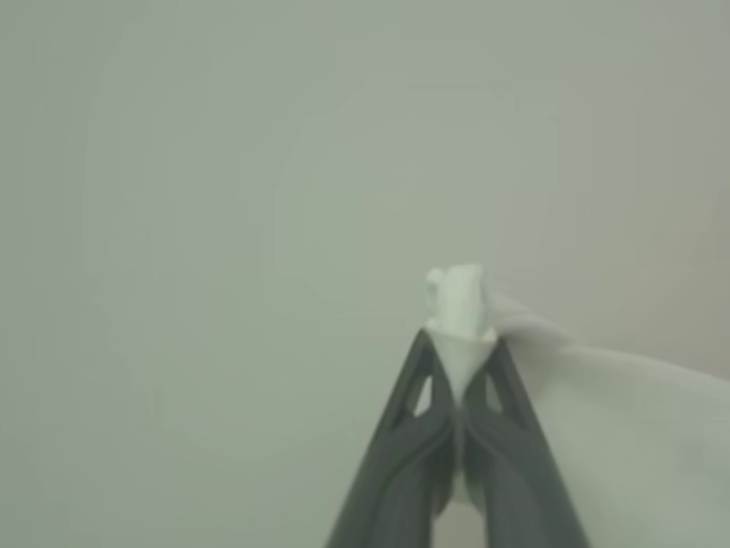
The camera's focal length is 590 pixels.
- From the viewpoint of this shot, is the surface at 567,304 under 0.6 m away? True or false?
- True
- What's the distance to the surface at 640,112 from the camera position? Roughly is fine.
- Approximately 0.26 m.
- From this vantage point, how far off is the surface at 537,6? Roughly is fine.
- Maybe 0.27 m.
